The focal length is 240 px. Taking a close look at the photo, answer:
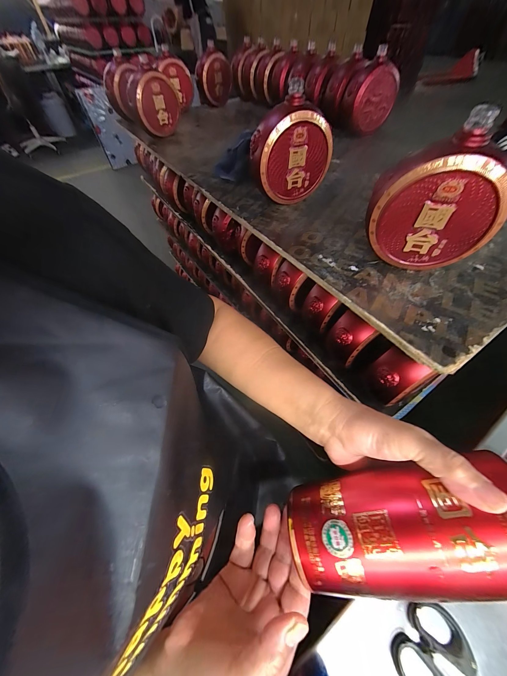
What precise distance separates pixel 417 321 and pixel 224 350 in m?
0.232

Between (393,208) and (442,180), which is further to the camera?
(393,208)

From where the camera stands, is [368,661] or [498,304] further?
[498,304]

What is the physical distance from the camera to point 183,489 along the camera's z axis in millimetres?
167

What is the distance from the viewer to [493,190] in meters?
0.239

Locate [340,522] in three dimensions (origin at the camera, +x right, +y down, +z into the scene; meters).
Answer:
(0.066, 0.141, 0.181)

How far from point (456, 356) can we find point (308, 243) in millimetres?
249

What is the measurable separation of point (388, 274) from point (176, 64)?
3.486 feet

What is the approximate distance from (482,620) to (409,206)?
1.380 ft

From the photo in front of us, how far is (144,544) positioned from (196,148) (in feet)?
2.800

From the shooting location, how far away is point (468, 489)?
0.496 feet

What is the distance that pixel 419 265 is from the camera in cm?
32.0

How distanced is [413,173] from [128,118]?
3.034 feet

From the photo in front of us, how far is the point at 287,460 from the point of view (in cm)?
37.0

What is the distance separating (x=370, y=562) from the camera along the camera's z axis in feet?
0.585

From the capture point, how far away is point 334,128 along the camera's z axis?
715mm

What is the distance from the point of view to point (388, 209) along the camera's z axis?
28.1cm

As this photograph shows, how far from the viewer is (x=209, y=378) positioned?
0.348 meters

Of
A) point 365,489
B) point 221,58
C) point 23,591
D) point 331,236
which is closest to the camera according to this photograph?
point 23,591

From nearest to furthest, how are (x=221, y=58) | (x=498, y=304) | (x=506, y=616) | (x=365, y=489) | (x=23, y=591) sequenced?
(x=23, y=591) < (x=365, y=489) < (x=506, y=616) < (x=498, y=304) < (x=221, y=58)

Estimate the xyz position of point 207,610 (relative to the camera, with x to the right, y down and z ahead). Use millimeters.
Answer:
(-38, 223, 193)

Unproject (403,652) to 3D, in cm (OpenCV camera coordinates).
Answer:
(13.2, 27.6, 20.8)
